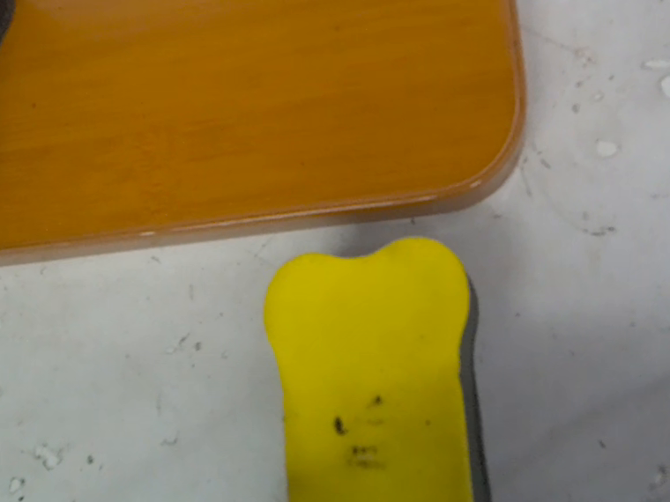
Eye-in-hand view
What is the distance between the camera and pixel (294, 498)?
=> 4.1 inches
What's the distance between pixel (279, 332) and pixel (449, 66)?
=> 2.4 inches
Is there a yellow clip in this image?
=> No
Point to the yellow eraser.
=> (380, 465)
